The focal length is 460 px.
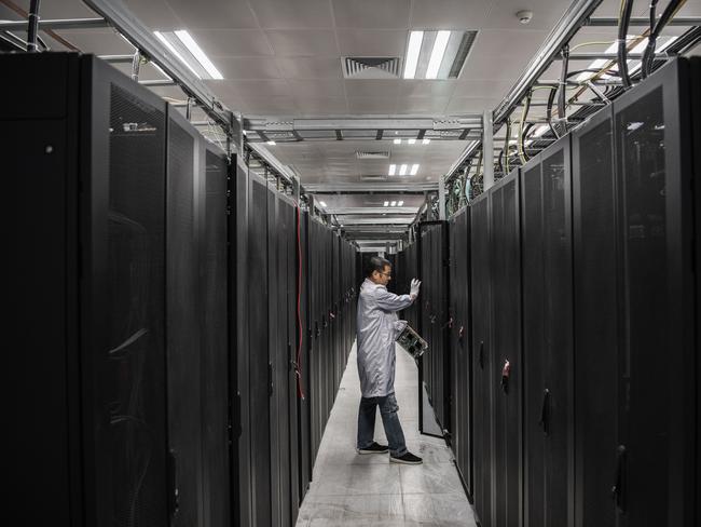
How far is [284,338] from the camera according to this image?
2406mm

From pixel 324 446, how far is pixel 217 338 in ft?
10.1

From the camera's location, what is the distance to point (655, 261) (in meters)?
0.86

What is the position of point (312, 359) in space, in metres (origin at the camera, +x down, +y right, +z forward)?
(0.73, -0.29, 3.51)

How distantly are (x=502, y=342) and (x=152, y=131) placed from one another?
169 centimetres

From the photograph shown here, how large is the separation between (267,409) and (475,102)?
17.9 feet

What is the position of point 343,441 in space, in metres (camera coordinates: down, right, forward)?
(1.65, -0.07, 4.27)

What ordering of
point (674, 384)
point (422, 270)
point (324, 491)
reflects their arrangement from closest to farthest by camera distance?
point (674, 384), point (324, 491), point (422, 270)

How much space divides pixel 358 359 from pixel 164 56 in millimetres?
2769

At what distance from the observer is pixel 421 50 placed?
475cm

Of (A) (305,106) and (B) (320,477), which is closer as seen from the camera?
(B) (320,477)

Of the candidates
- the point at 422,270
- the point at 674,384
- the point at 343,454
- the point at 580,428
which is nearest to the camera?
the point at 674,384

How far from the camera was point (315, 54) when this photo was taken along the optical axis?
482cm

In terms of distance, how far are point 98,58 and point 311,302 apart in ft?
8.82

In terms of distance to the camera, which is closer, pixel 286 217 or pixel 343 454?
pixel 286 217

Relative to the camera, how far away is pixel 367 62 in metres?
5.04

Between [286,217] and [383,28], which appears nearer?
[286,217]

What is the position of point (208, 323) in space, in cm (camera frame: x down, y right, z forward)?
(17, -41, 133)

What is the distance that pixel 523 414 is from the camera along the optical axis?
175cm

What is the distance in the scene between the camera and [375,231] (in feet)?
49.2

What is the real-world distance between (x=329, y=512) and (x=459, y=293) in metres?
1.69

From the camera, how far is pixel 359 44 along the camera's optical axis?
15.0 ft

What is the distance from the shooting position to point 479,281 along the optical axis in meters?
2.58
